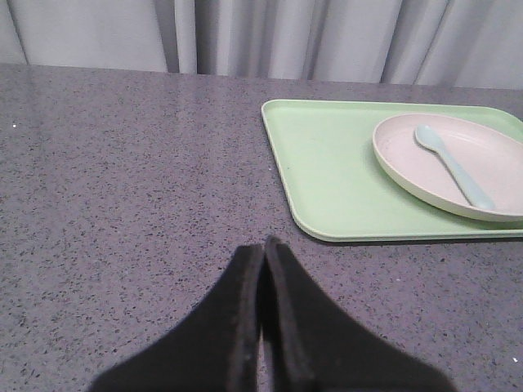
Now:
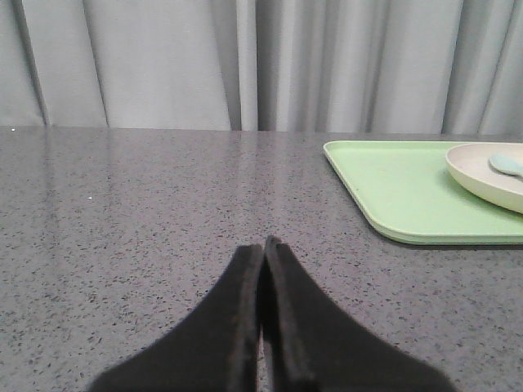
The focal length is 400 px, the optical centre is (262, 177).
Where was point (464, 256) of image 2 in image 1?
[370, 254]
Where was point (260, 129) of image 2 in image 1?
[199, 71]
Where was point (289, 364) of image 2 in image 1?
on the gripper
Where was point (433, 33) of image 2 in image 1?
out of view
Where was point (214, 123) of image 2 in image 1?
[148, 63]
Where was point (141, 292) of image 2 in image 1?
[70, 311]
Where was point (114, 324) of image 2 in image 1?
[45, 351]
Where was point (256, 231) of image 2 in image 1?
[186, 226]
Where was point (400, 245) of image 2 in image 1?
[317, 241]
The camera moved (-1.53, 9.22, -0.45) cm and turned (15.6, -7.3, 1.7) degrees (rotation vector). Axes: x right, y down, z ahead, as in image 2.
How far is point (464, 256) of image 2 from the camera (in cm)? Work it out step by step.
Match in image 1: (370, 254)
Lens distortion: small
Corrected for the turn = (370, 254) rotated by (-15.6, 7.3, -1.7) degrees = (446, 379)
Shift in y = 379 − 256 = 123 px
Pixels from centre = 379 − 177 = 202 px
Depth = (focal length × move down − pixels from centre × move ahead) ÷ shift = (400 × 9.22 − 202 × (-0.45)) ÷ 123 = (3688 − (-90.9)) ÷ 123 = 3778.9 ÷ 123 = 30.7 cm
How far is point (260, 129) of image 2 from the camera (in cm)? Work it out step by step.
Match in image 1: (199, 71)
Lens distortion: small
Corrected for the turn = (199, 71) rotated by (-15.6, 7.3, -1.7) degrees = (251, 184)
Shift in y = 184 − 129 = 55 px
Pixels from centre = 184 − 177 = 7 px
Depth = (focal length × move down − pixels from centre × move ahead) ÷ shift = (400 × 9.22 − 7 × (-0.45)) ÷ 55 = (3688 − (-3.15)) ÷ 55 = 3691.15 ÷ 55 = 67.1 cm
